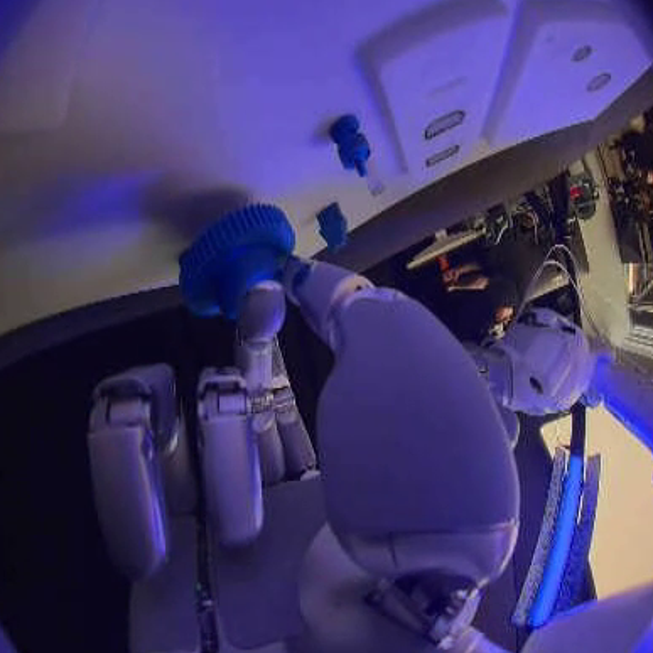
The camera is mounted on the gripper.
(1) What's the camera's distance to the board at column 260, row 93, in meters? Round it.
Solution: ~0.06 m
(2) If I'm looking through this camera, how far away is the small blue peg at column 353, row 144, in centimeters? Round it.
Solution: ~9 cm
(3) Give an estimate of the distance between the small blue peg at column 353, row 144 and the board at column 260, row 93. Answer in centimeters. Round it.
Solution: ~4 cm
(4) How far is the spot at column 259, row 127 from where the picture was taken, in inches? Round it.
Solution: ~3 in
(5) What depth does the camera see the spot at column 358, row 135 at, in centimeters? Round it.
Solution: ~8 cm
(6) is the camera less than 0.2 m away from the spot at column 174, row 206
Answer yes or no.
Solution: yes
